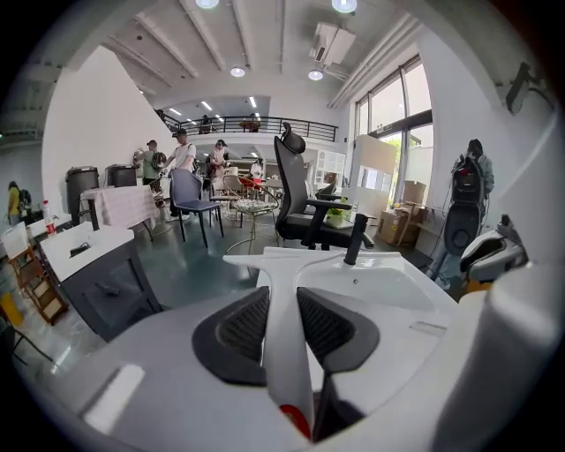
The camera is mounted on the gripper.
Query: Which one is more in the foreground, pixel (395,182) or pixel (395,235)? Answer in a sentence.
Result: The closer one is pixel (395,235).
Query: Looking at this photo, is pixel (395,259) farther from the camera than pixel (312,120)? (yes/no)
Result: No.
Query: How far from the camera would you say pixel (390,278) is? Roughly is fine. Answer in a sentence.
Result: It's roughly 14 inches from the lens.
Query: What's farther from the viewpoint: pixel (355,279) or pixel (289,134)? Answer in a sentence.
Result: That would be pixel (289,134).
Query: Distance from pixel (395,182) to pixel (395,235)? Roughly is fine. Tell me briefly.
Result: Close to 69 inches.
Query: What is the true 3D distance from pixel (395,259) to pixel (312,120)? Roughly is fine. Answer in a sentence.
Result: I get 263 inches.
